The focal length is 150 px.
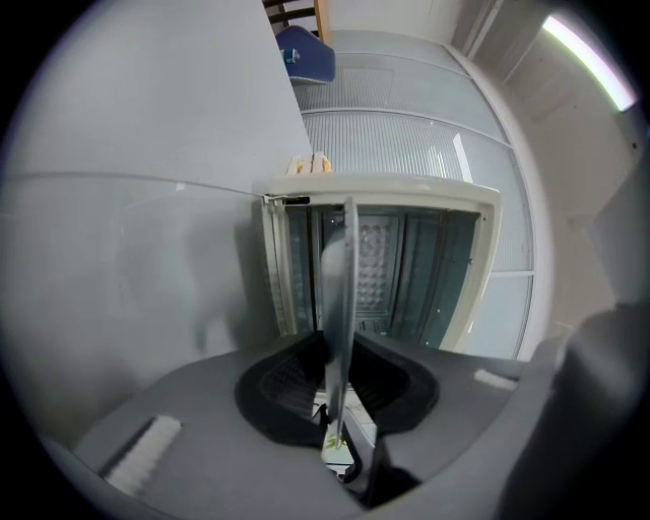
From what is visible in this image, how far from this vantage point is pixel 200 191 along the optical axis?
7.9cm

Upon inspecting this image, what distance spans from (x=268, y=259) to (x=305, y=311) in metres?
0.143

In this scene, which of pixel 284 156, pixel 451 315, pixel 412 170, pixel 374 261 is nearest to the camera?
pixel 451 315

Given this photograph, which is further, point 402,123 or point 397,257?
point 402,123

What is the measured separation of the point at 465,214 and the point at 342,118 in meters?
1.044

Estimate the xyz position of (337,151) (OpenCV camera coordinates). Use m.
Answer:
(0.059, -0.601, 0.764)

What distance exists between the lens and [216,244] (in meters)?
0.098

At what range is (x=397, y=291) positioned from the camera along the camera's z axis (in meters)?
0.356

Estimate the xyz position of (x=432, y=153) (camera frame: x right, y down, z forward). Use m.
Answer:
(0.632, -0.627, 0.707)

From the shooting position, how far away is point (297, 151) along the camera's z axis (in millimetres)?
260

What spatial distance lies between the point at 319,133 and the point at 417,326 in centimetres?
105.2

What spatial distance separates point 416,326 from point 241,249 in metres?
0.302

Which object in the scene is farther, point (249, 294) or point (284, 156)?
point (284, 156)

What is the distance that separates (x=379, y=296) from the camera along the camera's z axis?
41.2 centimetres

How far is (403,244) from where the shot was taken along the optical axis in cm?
32.1

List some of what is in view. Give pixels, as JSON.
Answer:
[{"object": "oven", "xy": [477, 265]}]

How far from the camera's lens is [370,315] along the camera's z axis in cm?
42.4

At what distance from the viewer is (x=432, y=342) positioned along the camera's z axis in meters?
0.196
